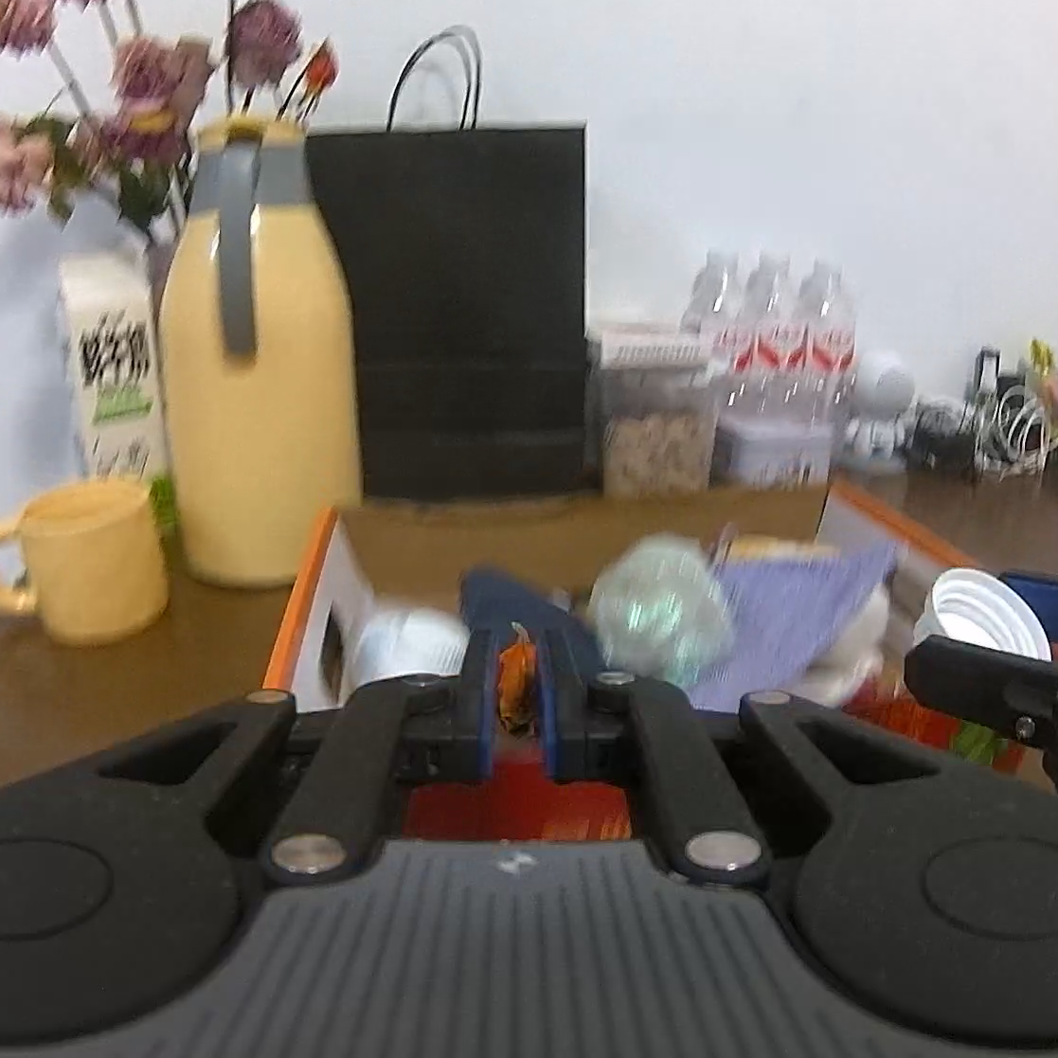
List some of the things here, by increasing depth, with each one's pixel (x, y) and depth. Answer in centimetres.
purple cloth: [787, 612]; 25.8 cm
dried pink flower: [146, 69]; 38.6 cm
yellow thermos jug: [256, 322]; 41.0 cm
dried pink flower: [195, 66]; 41.1 cm
cardboard box: [356, 558]; 41.7 cm
dried pink flower: [147, 137]; 41.9 cm
white milk carton: [108, 330]; 48.0 cm
black paper bag: [461, 252]; 56.6 cm
plastic water bottle: [712, 311]; 69.8 cm
plastic water bottle: [829, 312]; 69.9 cm
plastic water bottle: [767, 290]; 70.1 cm

